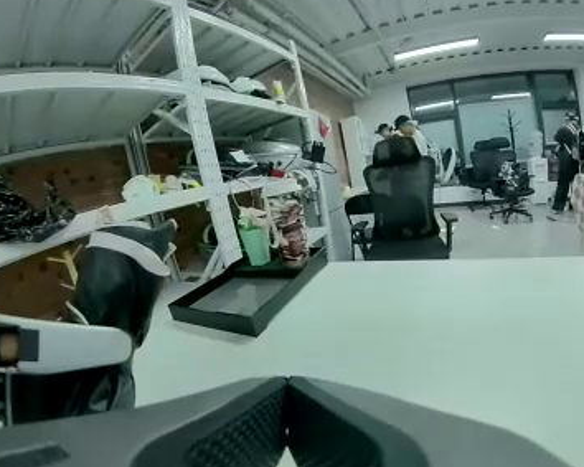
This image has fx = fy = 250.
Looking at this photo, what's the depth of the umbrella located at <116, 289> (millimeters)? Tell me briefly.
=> In camera coordinates, the umbrella located at <116, 289> has a depth of 162 millimeters.
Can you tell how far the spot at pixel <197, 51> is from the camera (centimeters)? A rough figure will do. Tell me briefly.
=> The range from the camera to the spot at pixel <197, 51> is 127 centimeters.
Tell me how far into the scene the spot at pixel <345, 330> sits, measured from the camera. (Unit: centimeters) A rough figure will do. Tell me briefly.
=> From the viewpoint of this photo, the spot at pixel <345, 330> is 32 centimeters away.
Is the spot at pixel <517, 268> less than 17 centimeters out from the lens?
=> no
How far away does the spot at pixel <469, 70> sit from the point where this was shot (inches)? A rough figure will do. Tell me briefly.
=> Looking through the camera, the spot at pixel <469, 70> is about 150 inches away.
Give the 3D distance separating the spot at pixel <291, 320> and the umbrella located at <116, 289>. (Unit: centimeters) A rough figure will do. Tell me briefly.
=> The spot at pixel <291, 320> and the umbrella located at <116, 289> are 27 centimeters apart.
